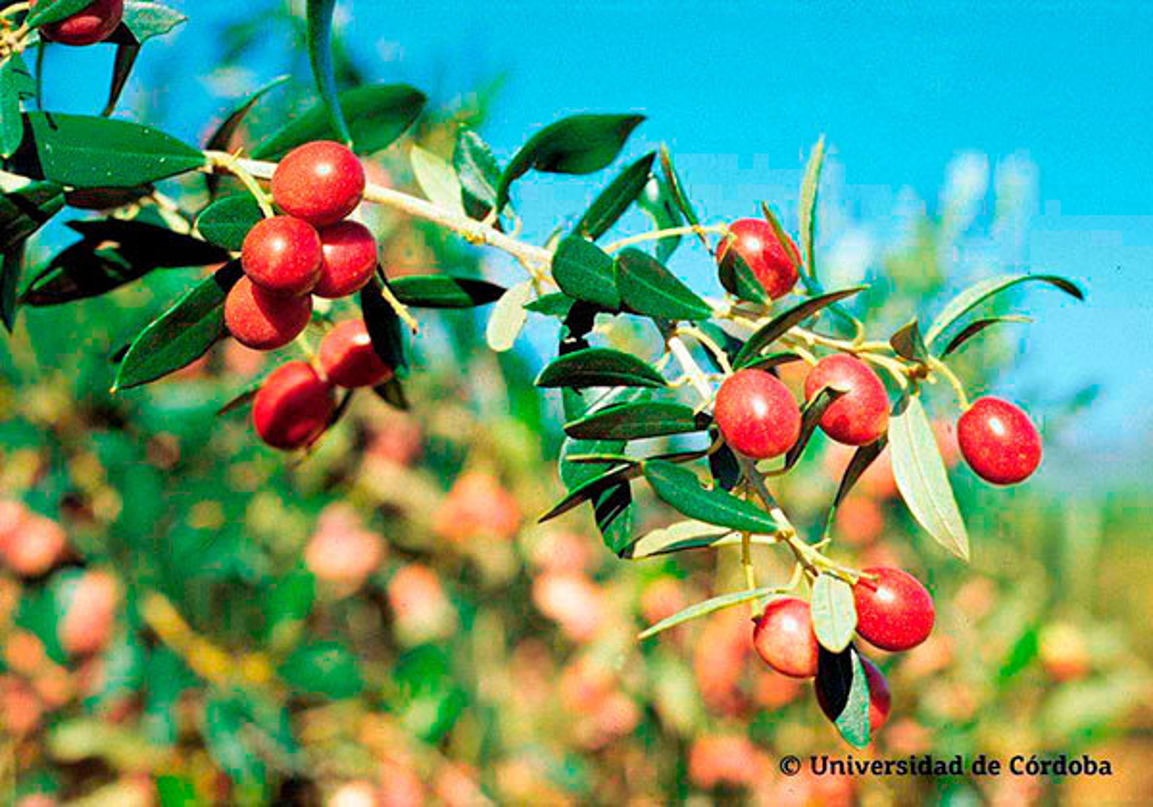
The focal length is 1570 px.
Q1. The narrow leaf located at (925, 479): how wide?
A1. 1.1 cm

Q2. Please work out how wide the red ripening olive located at (319, 183) is.
A2. 1.9 cm

Q3. teleop here, will the dark green leaf located at (106, 150) fit between the pads at 2.8 cm open?
[A] Yes
[B] No
A3. A

Q4. What's the spatial distance between the dark green leaf located at (106, 150) and the red ripening olive located at (319, 183)?
[A] 2.5 cm
[B] 5.3 cm
[C] 1.2 cm
A4. B

Q5. Need the olive fruit cluster located at (302, 246)'s length.
[A] 5.0 cm
[B] 2.5 cm
A5. A

